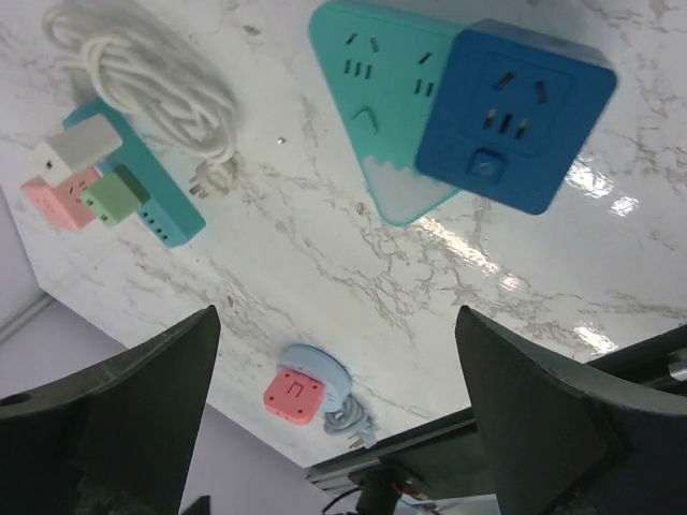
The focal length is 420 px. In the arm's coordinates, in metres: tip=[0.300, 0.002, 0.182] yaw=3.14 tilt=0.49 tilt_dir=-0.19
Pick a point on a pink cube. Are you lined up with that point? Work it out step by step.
Pink cube: at (60, 206)
Where the gripper would land: (466, 118)
Error right in the image ≈ -0.402 m
Error up in the image ≈ -0.161 m
Image right, in the arm's axes = (cos(yaw), sin(yaw)) = (cos(3.14), sin(3.14)) = (-1.000, 0.002)
Image up, in the arm's axes = (-sin(yaw), cos(yaw)) = (-0.002, -1.000)
Move = error right × image right + error up × image up = -0.402 × (-1.000, 0.002) + (-0.161) × (-0.002, -1.000) = (0.402, 0.160) m
New position = tip + move = (0.300, 0.002) + (0.402, 0.160) = (0.702, 0.162) m
Length of the move = √(0.402² + 0.160²) = 0.433 m
Lined up (within 0.02 m)? 0.433 ≥ 0.02, so no
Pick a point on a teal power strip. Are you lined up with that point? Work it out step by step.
Teal power strip: at (167, 214)
Where the gripper would land: (466, 118)
Error right in the image ≈ -0.267 m
Error up in the image ≈ -0.146 m
Image right, in the arm's axes = (cos(yaw), sin(yaw)) = (cos(3.14), sin(3.14)) = (-1.000, 0.002)
Image up, in the arm's axes = (-sin(yaw), cos(yaw)) = (-0.002, -1.000)
Move = error right × image right + error up × image up = -0.267 × (-1.000, 0.002) + (-0.146) × (-0.002, -1.000) = (0.267, 0.145) m
New position = tip + move = (0.300, 0.002) + (0.267, 0.145) = (0.567, 0.147) m
Length of the move = √(0.267² + 0.145²) = 0.304 m
Lined up (within 0.02 m)? 0.304 ≥ 0.02, so no
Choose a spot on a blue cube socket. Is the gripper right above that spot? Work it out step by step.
Blue cube socket: at (523, 96)
Where the gripper would land: (466, 118)
Error right in the image ≈ 0.034 m
Error up in the image ≈ 0.055 m
Image right, in the arm's axes = (cos(yaw), sin(yaw)) = (cos(3.14), sin(3.14)) = (-1.000, 0.002)
Image up, in the arm's axes = (-sin(yaw), cos(yaw)) = (-0.002, -1.000)
Move = error right × image right + error up × image up = 0.034 × (-1.000, 0.002) + 0.055 × (-0.002, -1.000) = (-0.034, -0.055) m
New position = tip + move = (0.300, 0.002) + (-0.034, -0.055) = (0.266, -0.053) m
Length of the move = √((-0.034)² + (-0.055)²) = 0.065 m
Lined up (within 0.02 m)? 0.065 ≥ 0.02, so no
